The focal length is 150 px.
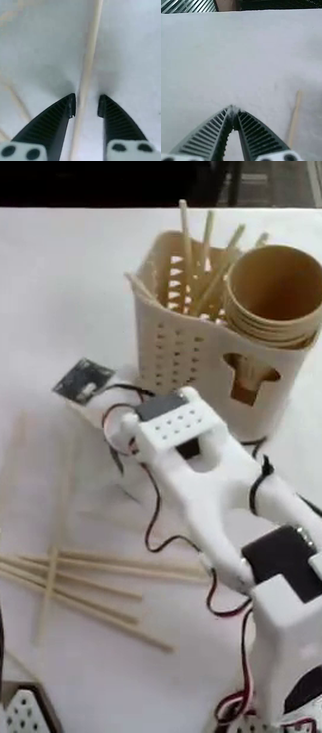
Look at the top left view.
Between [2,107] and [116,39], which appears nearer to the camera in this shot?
[116,39]

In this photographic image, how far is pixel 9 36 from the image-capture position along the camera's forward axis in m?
0.11

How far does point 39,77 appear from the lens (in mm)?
124

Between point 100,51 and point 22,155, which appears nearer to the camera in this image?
point 22,155

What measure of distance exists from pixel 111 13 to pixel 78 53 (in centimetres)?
3.6

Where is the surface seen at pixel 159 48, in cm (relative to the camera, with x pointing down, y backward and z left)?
(-2.3, -11.2, -5.8)

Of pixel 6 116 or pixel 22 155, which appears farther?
pixel 6 116

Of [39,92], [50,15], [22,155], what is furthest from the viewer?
[39,92]

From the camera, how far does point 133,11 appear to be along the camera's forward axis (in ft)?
0.34

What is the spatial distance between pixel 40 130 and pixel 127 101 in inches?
2.97

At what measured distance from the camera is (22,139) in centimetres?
8.4

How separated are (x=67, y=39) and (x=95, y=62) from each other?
2.7 centimetres

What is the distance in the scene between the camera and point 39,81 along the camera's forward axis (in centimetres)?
12.5

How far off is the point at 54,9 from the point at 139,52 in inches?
2.67

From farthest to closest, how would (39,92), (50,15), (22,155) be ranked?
(39,92)
(50,15)
(22,155)

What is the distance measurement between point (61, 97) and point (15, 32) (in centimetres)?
6.2

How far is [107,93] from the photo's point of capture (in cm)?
12.8

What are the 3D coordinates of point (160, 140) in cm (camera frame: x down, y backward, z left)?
(5.7, -14.5, -7.5)

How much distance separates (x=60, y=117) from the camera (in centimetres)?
10.3

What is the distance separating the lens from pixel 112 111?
10.7 cm

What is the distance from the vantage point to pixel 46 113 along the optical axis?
0.10 m

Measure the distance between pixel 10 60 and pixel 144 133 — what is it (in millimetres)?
133

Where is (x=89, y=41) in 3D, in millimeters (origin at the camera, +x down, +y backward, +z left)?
(-29, -112, -6)
